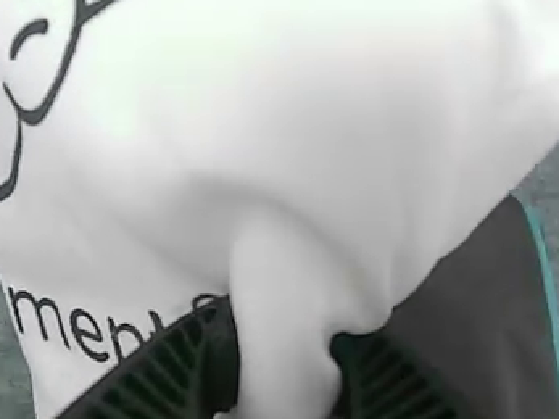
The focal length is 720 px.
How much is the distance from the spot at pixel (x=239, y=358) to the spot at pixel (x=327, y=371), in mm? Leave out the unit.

15

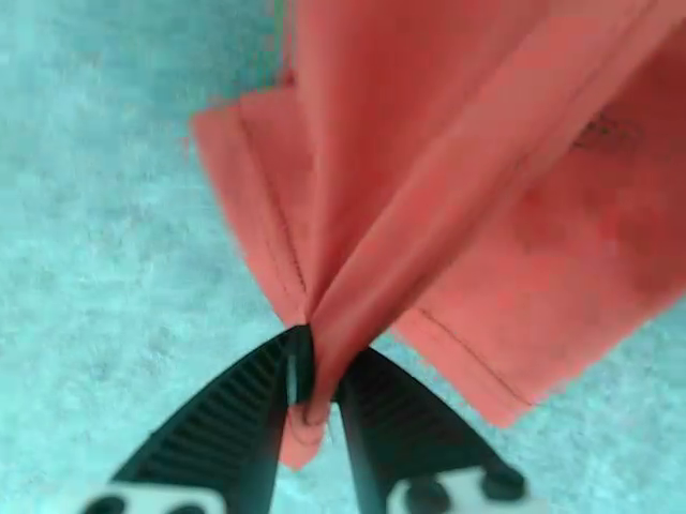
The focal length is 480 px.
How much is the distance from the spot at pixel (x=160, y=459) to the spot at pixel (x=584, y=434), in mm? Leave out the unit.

174

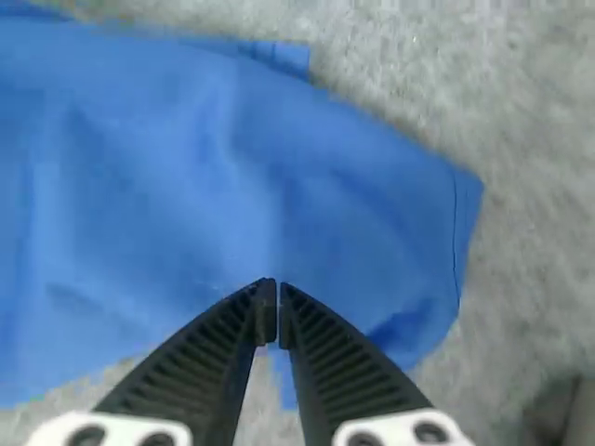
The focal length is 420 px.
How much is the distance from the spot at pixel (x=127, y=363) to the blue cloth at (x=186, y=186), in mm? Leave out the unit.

79

